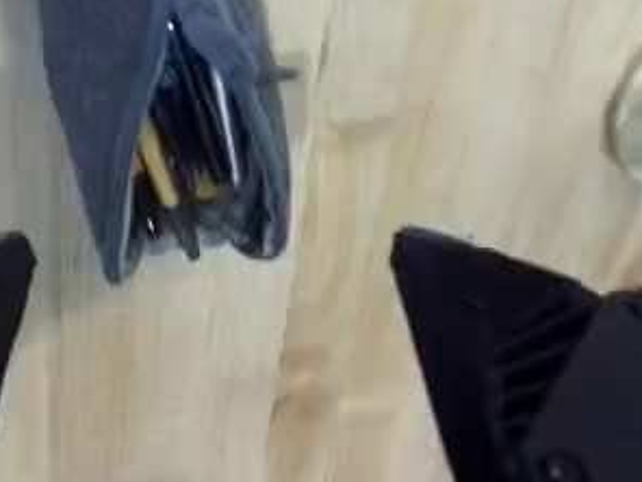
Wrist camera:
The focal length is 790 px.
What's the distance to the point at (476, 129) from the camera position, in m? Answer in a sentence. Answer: The distance between the lens and the point at (476, 129) is 0.455m.
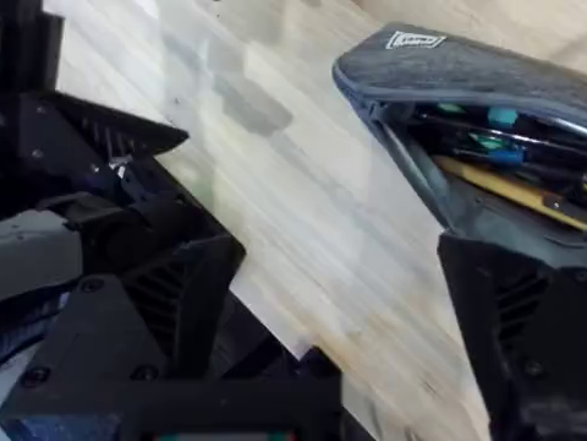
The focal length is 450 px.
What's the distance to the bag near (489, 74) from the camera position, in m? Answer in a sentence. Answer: The distance between the lens and the bag near (489, 74) is 0.242m.
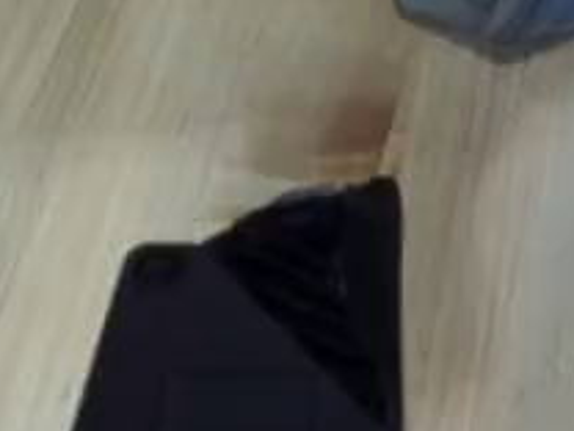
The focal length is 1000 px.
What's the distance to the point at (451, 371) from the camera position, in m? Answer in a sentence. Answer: The distance between the lens and the point at (451, 371) is 0.282m.
